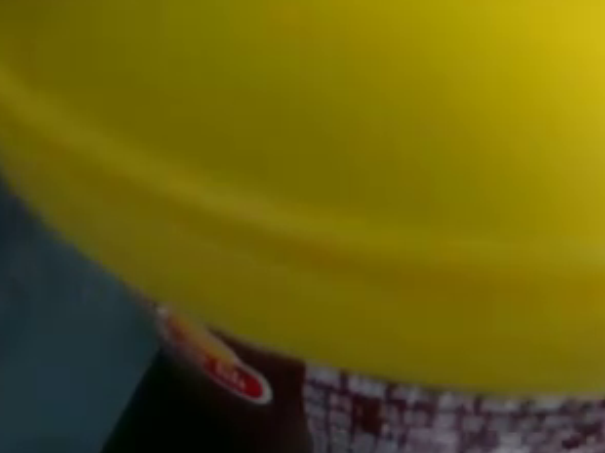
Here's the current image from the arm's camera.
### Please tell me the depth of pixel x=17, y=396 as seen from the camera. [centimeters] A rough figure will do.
Around 34 cm.

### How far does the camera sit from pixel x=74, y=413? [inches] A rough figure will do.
Roughly 13 in from the viewpoint.

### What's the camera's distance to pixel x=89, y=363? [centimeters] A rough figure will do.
Pixel x=89, y=363 sits about 35 cm away.

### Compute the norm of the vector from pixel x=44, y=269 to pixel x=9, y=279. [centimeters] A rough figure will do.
Approximately 2 cm.

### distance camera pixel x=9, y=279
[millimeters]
Somewhere near 362 mm.

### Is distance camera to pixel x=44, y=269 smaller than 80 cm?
Yes.

